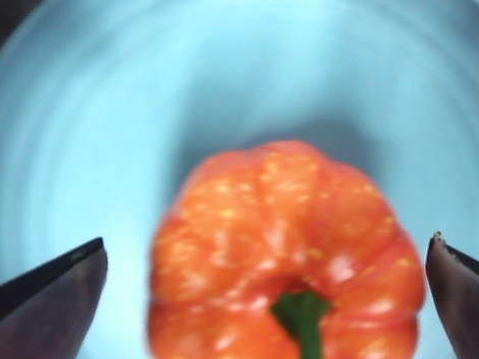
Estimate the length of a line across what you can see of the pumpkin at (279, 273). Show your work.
Actual size: about 6.8 cm
Edge pixels: (151, 273), (422, 273)
Size in the image = 422 - 151 = 271 px
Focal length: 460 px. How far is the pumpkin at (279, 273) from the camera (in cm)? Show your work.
Distance from the camera = focal length * actual size / size in the image = 460 * 6.8 / 271 = 11.5 cm
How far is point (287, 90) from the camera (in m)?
0.166
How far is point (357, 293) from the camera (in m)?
0.110
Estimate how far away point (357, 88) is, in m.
0.163
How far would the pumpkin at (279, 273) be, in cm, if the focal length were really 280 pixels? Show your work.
Distance from the camera = focal length * actual size / size in the image = 280 * 6.8 / 271 = 7.0 cm
